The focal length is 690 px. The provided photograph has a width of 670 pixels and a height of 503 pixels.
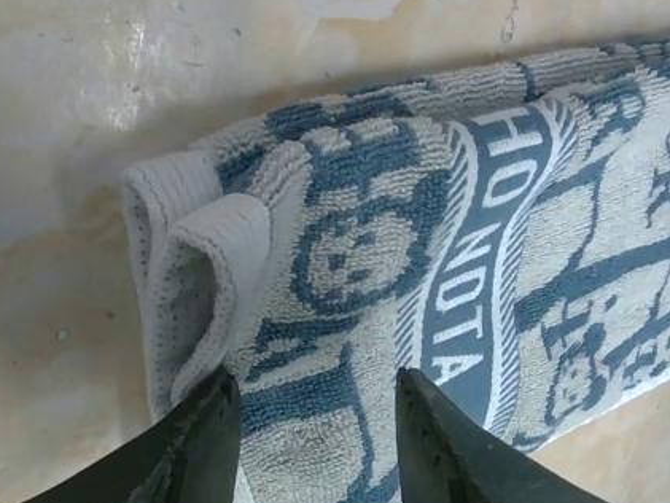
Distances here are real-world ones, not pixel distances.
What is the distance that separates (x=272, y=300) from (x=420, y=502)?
5.0 centimetres

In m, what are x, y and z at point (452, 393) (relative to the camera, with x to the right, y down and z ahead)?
(0.032, 0.039, 0.185)

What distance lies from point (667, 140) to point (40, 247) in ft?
0.59

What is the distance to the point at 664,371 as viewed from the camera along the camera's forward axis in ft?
0.87

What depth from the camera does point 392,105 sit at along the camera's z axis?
0.15 m

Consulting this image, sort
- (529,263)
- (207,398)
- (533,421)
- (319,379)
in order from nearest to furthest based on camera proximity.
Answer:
(207,398) → (319,379) → (529,263) → (533,421)

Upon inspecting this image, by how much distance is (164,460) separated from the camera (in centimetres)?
9.1

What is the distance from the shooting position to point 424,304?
0.544 ft

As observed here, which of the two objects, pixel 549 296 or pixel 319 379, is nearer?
pixel 319 379

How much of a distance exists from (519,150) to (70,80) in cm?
9.8

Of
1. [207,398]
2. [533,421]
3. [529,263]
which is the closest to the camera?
[207,398]

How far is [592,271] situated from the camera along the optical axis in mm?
211

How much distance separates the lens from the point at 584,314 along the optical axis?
0.21m

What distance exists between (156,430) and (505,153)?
98mm

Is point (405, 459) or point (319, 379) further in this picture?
point (319, 379)

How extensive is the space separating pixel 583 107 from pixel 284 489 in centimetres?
11.9

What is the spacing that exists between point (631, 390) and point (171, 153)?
196mm

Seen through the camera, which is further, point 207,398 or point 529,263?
point 529,263

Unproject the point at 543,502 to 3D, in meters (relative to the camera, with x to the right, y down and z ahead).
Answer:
(0.024, 0.029, 0.078)

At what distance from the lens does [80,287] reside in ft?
0.41

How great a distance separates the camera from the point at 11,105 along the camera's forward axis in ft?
0.36

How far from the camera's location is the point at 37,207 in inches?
4.61

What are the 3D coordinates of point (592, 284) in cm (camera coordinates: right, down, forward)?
(7.9, 1.0, 21.4)
